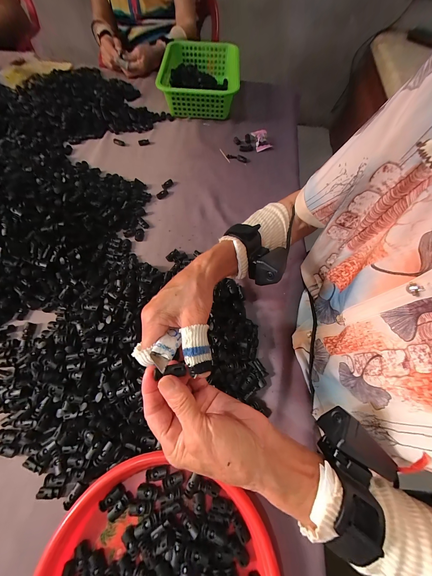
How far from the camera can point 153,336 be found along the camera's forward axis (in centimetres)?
19.5

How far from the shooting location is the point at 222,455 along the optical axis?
0.505 feet

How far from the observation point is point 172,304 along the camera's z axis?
19.9 centimetres

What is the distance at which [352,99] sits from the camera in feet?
4.21

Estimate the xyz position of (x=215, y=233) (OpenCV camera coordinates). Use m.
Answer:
(-0.001, -0.119, 0.451)

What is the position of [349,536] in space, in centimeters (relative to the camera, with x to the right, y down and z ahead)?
(9.6, 18.0, 15.0)

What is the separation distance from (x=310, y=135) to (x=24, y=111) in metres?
1.59

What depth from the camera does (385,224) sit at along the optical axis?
211 mm

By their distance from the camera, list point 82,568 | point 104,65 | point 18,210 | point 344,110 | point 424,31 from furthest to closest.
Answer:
point 344,110, point 424,31, point 104,65, point 18,210, point 82,568

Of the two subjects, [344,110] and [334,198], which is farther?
[344,110]

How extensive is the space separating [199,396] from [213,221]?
36.3cm

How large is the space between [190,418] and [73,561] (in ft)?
0.85

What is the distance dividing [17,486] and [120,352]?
0.20 metres

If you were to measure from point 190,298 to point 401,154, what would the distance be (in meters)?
0.23

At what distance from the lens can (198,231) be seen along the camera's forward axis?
44.5 cm

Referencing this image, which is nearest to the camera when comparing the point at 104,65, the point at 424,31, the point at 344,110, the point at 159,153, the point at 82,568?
the point at 82,568

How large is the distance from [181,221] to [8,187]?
0.31 m

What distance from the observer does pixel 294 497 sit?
0.531ft

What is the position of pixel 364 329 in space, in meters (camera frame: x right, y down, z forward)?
(0.162, 0.045, 0.227)

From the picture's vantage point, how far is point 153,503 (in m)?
0.26

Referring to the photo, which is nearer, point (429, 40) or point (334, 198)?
point (334, 198)

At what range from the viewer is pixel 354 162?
21.8cm
